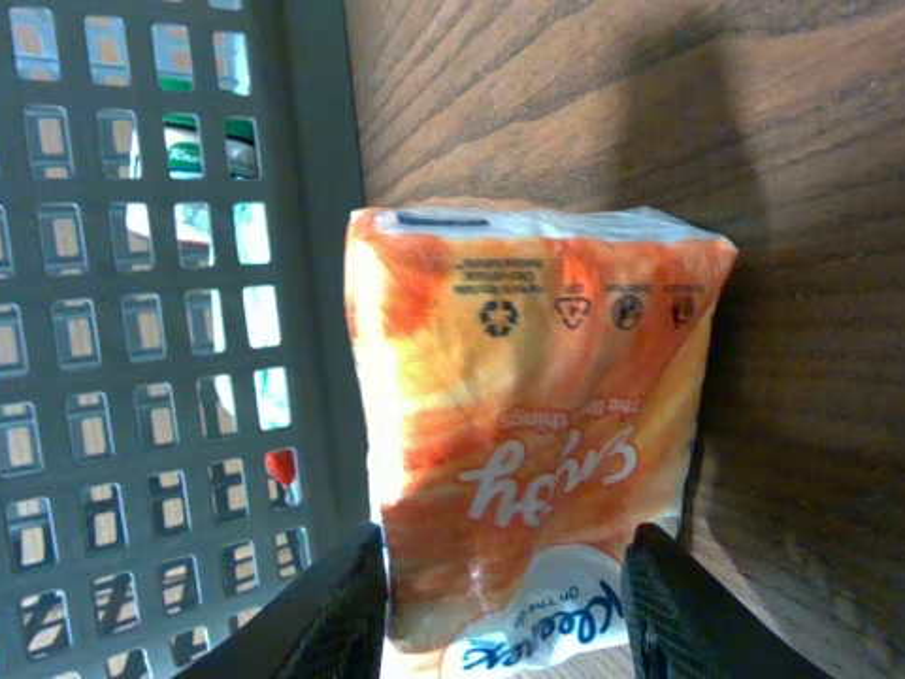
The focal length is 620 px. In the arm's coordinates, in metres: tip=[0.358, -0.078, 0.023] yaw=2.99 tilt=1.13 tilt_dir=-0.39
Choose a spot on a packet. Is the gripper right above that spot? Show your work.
Packet: pixel (528, 314)
Where the gripper would land: (492, 556)
Gap right in the picture ≈ 0.012 m
Gap up in the picture ≈ 0.040 m
Picture right, in the arm's axes = (cos(yaw), sin(yaw)) = (cos(2.99), sin(2.99)) = (-0.989, 0.151)
Picture up, in the arm's axes = (-sin(yaw), cos(yaw)) = (-0.151, -0.989)
Move = gap right × picture right + gap up × picture up = 0.012 × (-0.989, 0.151) + 0.040 × (-0.151, -0.989) = (-0.018, -0.038) m
Goal = tip + move = (0.358, -0.078) + (-0.018, -0.038) = (0.340, -0.116) m
Length of the move = √((-0.018)² + (-0.038)²) = 0.042 m
Lined up (within 0.02 m)? 0.042 ≥ 0.02, so no
